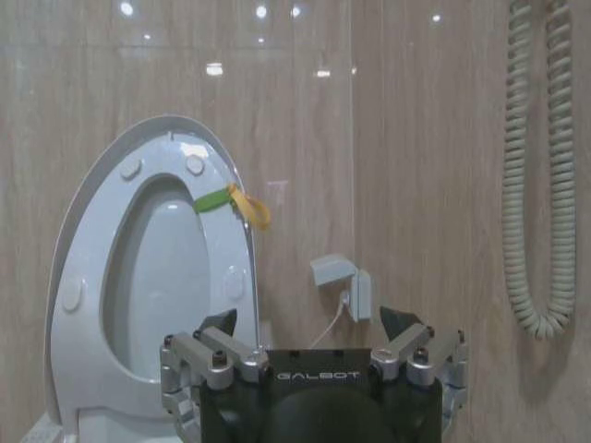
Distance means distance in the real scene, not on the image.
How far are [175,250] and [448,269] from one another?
514mm

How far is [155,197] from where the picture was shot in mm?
625

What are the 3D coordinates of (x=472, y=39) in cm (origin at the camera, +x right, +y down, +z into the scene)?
(22.3, -17.8, 37.6)

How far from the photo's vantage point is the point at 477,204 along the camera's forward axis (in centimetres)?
36.7

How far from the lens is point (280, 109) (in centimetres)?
90.8

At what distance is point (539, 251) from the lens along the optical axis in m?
0.265

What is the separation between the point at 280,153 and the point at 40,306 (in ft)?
2.462

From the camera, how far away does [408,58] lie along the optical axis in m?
0.550

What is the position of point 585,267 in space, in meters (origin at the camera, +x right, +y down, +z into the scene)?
(0.228, 0.026, 0.231)

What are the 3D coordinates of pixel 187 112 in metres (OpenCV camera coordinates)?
(-0.327, -0.249, 0.873)

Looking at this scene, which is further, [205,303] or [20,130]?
[20,130]

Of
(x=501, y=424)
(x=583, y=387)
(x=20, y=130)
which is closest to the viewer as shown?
(x=583, y=387)

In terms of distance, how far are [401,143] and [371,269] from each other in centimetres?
27.6

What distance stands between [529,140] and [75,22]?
108.2cm

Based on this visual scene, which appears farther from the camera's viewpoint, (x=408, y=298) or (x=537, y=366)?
(x=408, y=298)

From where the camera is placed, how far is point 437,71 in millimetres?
457

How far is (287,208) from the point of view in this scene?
913 mm

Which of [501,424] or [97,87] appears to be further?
[97,87]

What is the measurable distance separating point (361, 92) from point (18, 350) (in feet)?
3.558

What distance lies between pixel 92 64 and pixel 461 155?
964 millimetres

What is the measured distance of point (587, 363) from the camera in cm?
23.8

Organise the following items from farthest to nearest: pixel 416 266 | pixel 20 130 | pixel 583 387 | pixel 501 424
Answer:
pixel 20 130, pixel 416 266, pixel 501 424, pixel 583 387

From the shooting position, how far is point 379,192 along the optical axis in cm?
70.8
